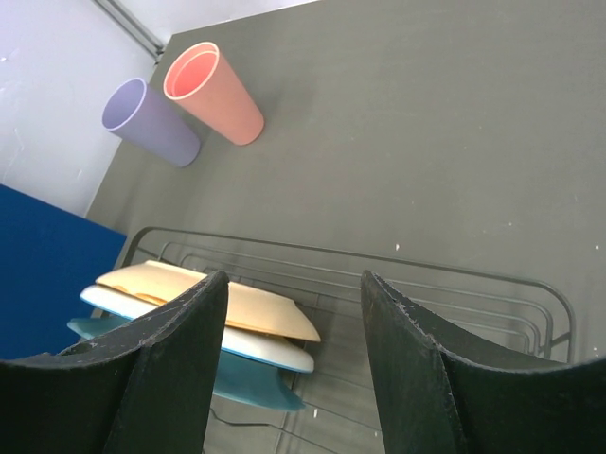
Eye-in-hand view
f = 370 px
**Question:** From the surface at (229, 205), how far is the surface at (126, 78)? Answer in mm. Just the number.
**Answer:** 484

**Question:** What is the distance between the surface at (419, 340) and the surface at (559, 134), measured point to point? Answer in mm. Just the number.
**Answer:** 372

**Question:** Work out how much farther the surface at (229, 205) lies from the camera than the surface at (571, 419) does. Answer in mm. Just the number.
**Answer:** 482

